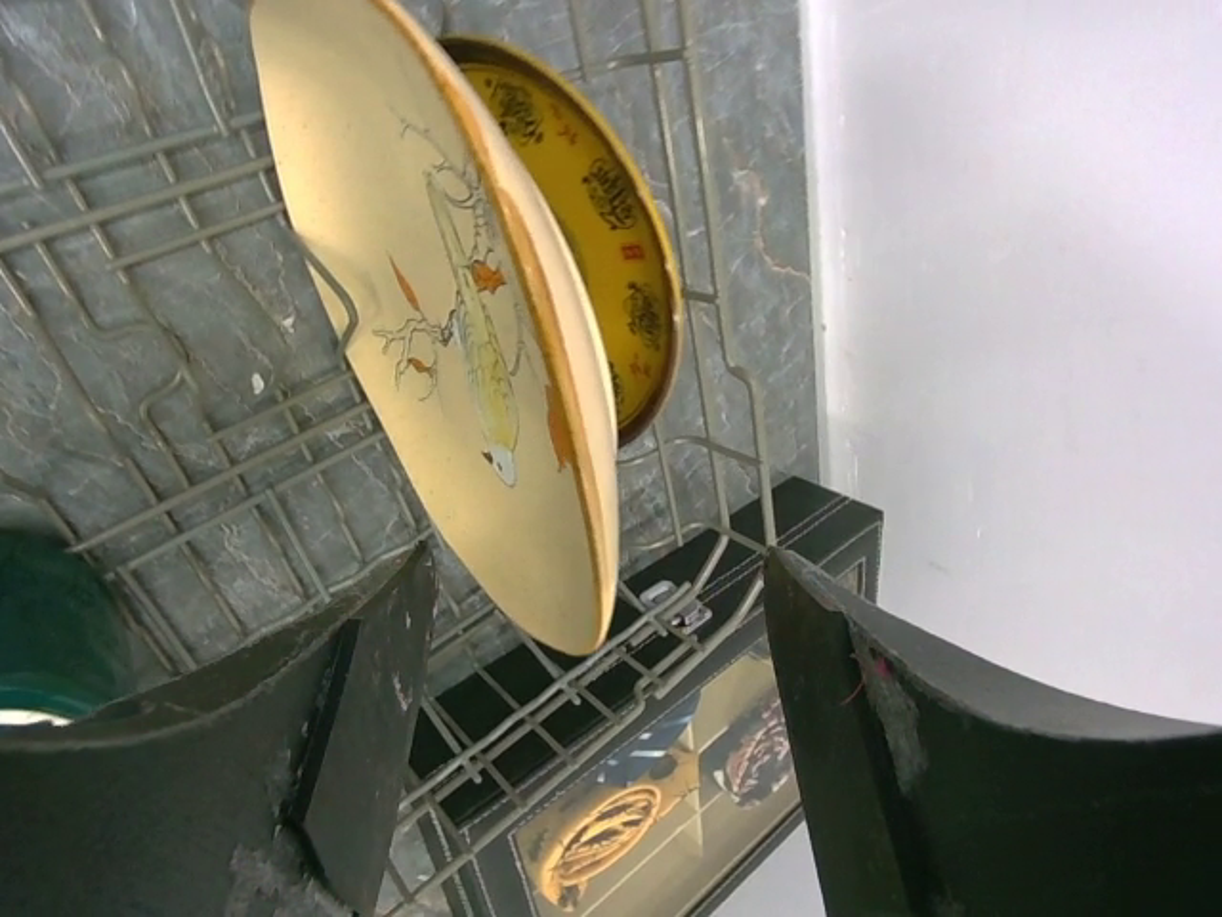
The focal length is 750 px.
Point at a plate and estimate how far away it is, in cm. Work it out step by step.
Location: (583, 170)
Endpoints: (514, 48), (669, 393)
Size in the image = √((669 − 514)² + (393 − 48)²) = 378 px
Real size ≈ 11.0 cm
Distance from the camera = focal length × real size ÷ size in the image = 750 × 11.0 ÷ 378 = 21.8 cm
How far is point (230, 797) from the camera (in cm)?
6.7
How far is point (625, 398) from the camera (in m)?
0.273
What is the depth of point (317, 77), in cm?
20.1
